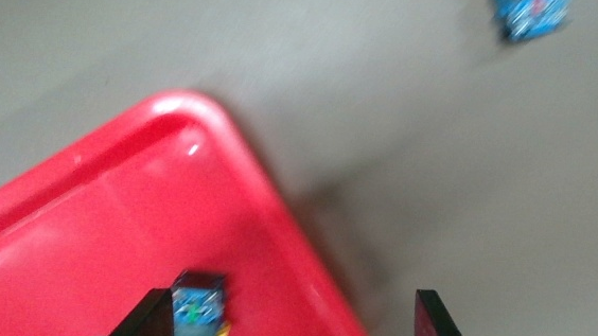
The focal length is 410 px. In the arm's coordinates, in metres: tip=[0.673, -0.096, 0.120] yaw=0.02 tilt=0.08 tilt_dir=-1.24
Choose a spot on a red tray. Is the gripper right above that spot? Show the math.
Red tray: pixel (85, 214)
Going straight down, the gripper lands at: (302, 197)
Gap right in the image ≈ -0.156 m
Gap up in the image ≈ -0.007 m
Image right, in the arm's axes = (cos(yaw), sin(yaw)) = (cos(0.02), sin(0.02)) = (1.000, 0.020)
Image up, in the arm's axes = (-sin(yaw), cos(yaw)) = (-0.020, 1.000)
Move = gap right × image right + gap up × image up = -0.156 × (1.000, 0.020) + (-0.007) × (-0.020, 1.000) = (-0.156, -0.010) m
Goal = tip + move = (0.673, -0.096) + (-0.156, -0.010) = (0.517, -0.106) m
Distance to move = √((-0.156)² + (-0.010)²) = 0.156 m
Lined up (within 0.02 m)? 0.156 ≥ 0.02, so no
